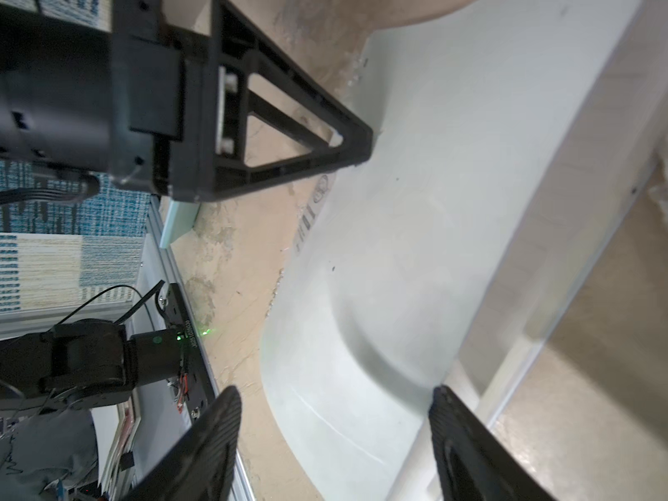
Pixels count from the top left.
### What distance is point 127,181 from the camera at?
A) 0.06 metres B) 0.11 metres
B

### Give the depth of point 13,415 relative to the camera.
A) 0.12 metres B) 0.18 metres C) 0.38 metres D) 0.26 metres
D

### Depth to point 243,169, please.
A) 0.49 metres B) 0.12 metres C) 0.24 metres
B

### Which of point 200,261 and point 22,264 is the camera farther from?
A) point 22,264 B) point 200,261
A

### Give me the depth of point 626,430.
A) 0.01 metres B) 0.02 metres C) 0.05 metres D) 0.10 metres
D

